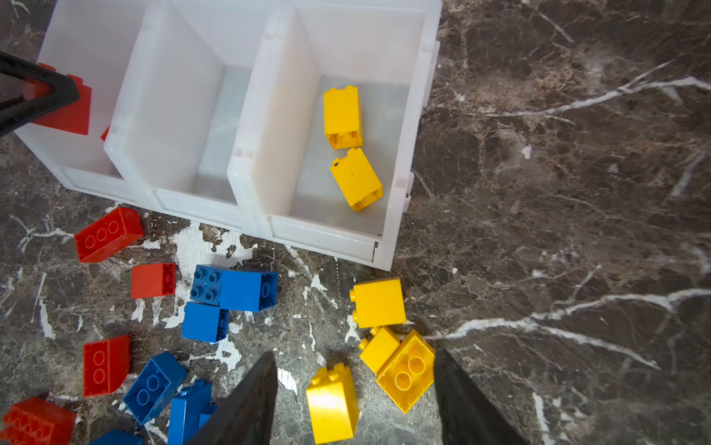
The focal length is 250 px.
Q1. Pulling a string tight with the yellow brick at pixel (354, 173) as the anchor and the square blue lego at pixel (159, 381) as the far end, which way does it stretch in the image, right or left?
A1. left

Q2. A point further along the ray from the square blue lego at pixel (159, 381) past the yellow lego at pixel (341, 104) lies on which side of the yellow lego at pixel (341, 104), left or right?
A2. right

